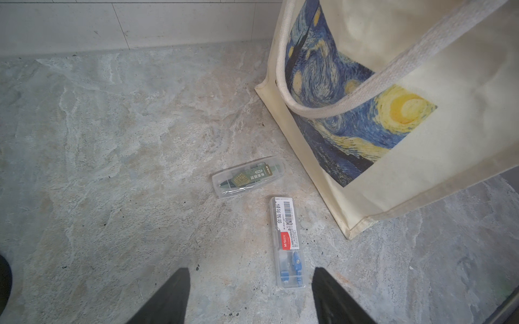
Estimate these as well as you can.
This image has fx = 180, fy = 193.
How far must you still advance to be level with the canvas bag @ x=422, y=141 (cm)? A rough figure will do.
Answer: 10 cm
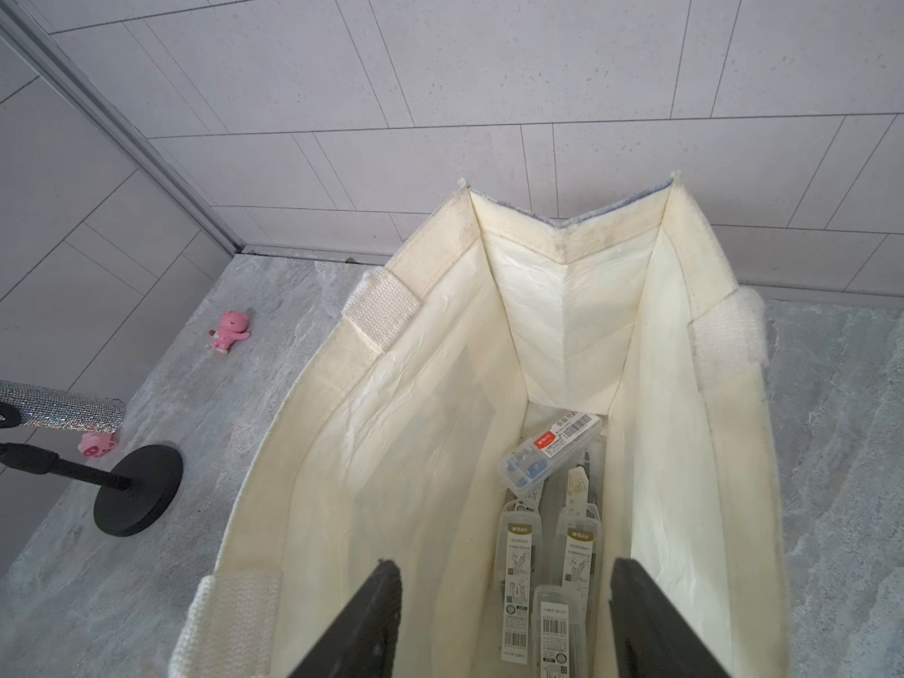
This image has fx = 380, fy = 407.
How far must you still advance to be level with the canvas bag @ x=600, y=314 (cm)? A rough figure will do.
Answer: 21 cm
